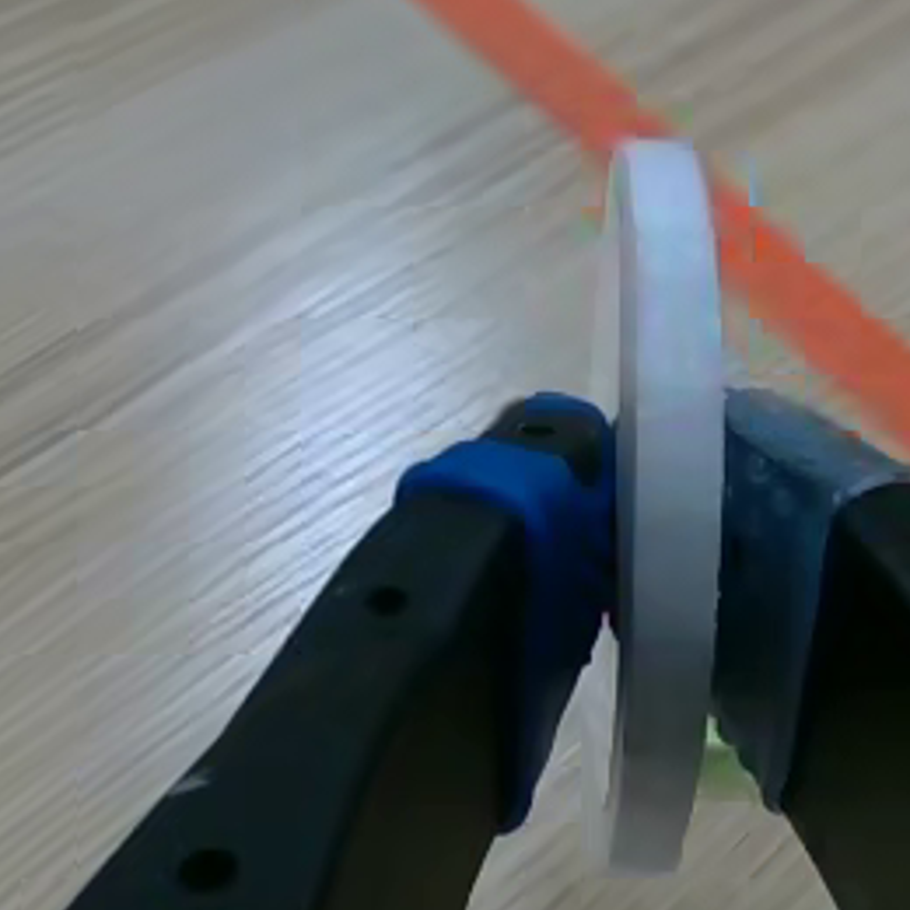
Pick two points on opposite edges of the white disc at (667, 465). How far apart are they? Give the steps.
True size: about 6.3 cm
Edges: (665, 869), (669, 141)
Size in the image = sqrt((669 - 665)^2 + (869 - 141)^2) = 728 px
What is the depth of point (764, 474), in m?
0.114
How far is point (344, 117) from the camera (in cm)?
29.9
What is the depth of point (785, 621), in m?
0.110
